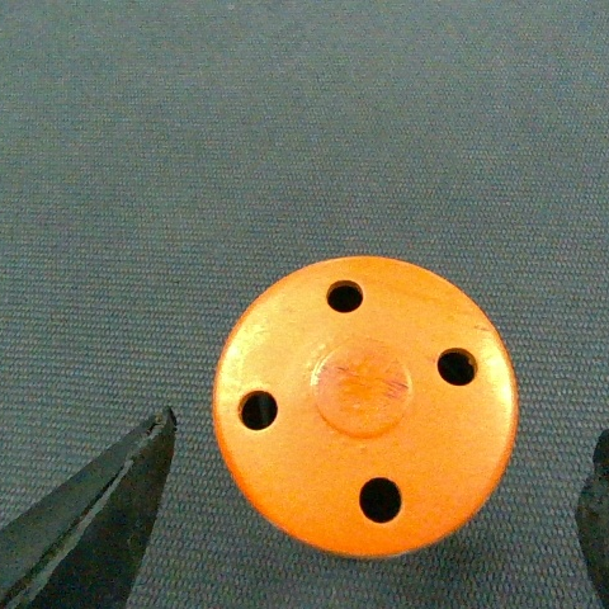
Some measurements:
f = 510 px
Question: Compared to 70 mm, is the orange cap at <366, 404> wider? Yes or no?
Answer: no

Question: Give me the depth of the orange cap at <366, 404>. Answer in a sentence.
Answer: The distance from the camera to the orange cap at <366, 404> is 7.5 cm.

